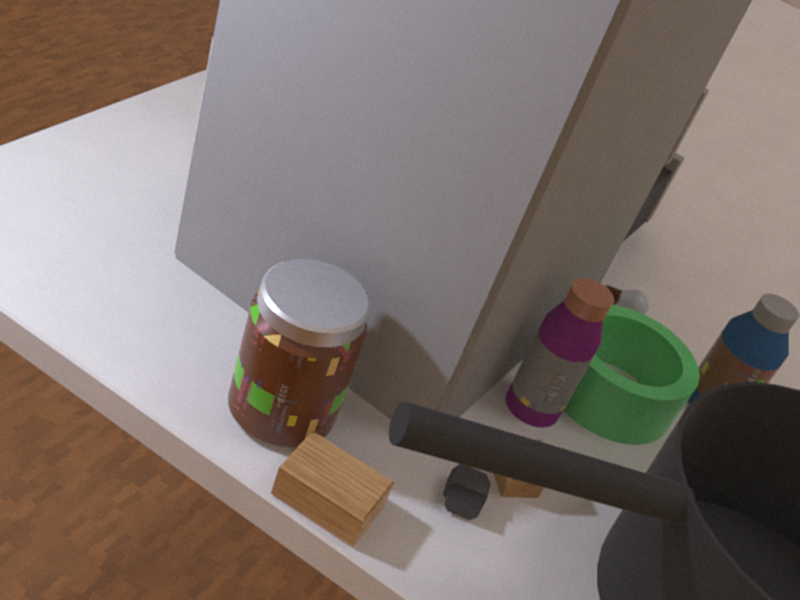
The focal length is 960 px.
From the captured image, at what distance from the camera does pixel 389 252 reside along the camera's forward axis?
0.596 metres

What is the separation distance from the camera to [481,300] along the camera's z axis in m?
0.570

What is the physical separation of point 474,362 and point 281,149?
184 mm

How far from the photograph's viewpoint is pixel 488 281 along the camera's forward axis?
0.562 meters

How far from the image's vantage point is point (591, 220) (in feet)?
2.167

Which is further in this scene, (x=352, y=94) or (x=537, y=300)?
(x=537, y=300)

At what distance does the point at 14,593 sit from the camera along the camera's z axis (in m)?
1.221

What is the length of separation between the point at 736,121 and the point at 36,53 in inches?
65.12

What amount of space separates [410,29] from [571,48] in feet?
0.315

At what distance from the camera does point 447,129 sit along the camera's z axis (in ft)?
1.763

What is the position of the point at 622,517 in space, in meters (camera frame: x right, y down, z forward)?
(0.138, 0.134, 0.594)

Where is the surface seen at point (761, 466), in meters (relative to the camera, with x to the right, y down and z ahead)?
(0.245, 0.113, 0.651)

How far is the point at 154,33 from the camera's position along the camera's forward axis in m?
2.481

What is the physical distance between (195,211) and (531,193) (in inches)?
10.68

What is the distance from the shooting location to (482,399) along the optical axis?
69.6 centimetres

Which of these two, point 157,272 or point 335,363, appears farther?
point 157,272

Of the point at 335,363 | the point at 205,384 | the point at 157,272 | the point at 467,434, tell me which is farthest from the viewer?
the point at 157,272

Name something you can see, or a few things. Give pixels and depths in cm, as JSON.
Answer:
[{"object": "block", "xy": [332, 488], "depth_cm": 55.7}]
